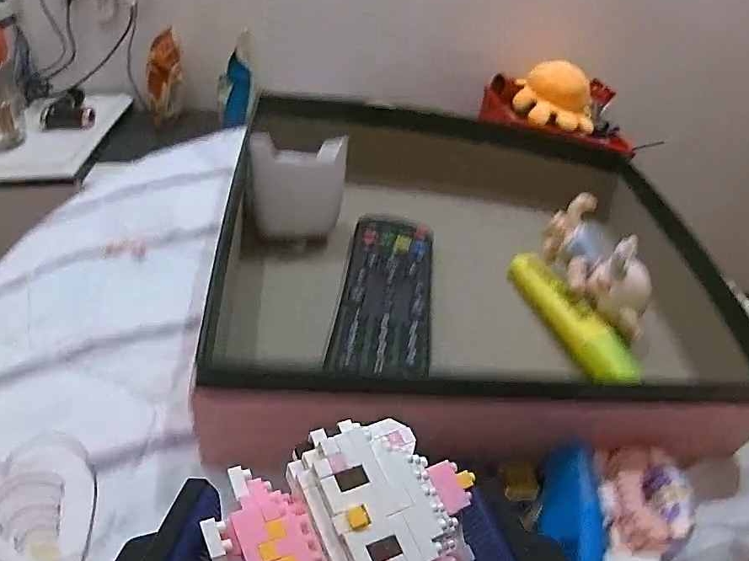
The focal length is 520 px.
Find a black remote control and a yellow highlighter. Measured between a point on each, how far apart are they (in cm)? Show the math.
Black remote control: pixel (379, 335), depth ≈ 22.5 cm
Yellow highlighter: pixel (590, 339), depth ≈ 24.4 cm
Offset in the image plane ≈ 11.1 cm
Depth offset = 24.4 − 22.5 = 1.9 cm
Total distance = √(offset in the image plane² + depth offset²) = √(11.1² + 1.9²) = 11.3 cm
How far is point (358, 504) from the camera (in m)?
0.103
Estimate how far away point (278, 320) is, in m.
0.247
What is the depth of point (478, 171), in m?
0.349
